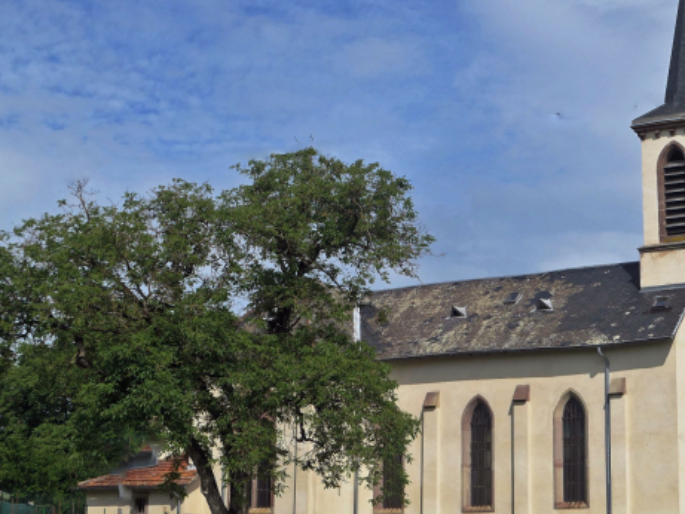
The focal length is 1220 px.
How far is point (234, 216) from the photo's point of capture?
3160 centimetres

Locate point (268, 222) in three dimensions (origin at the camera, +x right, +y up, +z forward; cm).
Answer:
(-195, 92, 3208)

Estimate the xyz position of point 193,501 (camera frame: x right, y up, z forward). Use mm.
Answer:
(-5524, -9083, 45662)

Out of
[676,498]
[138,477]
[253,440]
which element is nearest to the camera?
[253,440]

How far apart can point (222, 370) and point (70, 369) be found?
3966 mm

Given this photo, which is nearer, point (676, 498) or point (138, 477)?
point (676, 498)

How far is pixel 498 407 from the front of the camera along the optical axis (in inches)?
1629

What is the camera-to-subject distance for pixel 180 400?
2990cm

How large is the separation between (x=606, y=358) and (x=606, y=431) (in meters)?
2.34

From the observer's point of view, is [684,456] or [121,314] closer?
[121,314]

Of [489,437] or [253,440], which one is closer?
[253,440]

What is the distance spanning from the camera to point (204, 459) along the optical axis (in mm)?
32565

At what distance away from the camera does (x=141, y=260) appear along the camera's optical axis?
3135 centimetres

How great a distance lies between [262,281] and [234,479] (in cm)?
528

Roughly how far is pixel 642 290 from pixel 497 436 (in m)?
6.96

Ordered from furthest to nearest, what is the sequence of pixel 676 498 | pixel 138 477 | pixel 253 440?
pixel 138 477, pixel 676 498, pixel 253 440

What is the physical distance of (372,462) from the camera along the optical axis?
3169 cm

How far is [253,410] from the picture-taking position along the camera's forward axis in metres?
31.2

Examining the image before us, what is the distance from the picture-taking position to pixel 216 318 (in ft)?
101

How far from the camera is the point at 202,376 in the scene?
31662 millimetres

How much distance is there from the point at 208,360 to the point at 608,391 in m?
14.4

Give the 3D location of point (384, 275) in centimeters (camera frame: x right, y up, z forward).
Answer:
(115, -51, 3383)

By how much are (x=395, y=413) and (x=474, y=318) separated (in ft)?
38.0
